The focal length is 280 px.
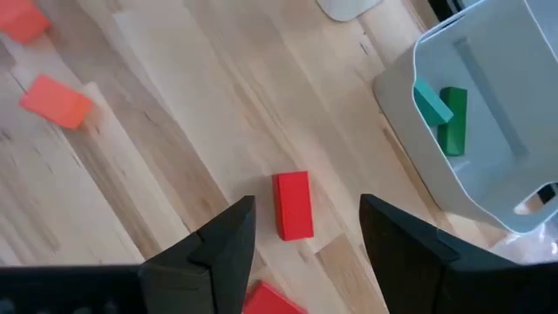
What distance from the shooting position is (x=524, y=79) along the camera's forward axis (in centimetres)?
29.2

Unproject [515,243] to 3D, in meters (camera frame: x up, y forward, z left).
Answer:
(-0.103, 0.335, -0.276)

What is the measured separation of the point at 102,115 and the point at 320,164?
0.211m

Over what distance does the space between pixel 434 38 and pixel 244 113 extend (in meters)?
0.225

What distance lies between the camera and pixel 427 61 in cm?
32.5

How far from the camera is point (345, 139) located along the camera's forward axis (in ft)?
0.993

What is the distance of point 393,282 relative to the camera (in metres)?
0.080

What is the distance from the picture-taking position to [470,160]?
1.073 feet

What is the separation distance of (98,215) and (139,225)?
3.5 cm

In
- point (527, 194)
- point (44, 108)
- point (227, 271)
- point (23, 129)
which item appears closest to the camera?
point (227, 271)

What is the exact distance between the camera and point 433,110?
11.70 inches

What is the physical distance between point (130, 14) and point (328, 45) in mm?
199

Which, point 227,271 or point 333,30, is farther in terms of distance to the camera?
point 333,30

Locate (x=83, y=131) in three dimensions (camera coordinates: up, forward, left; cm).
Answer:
(2.3, 25.0, 18.0)

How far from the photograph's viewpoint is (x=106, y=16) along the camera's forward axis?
26.1 centimetres

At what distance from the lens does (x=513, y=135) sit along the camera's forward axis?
330 mm

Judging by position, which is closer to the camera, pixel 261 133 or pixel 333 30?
pixel 261 133
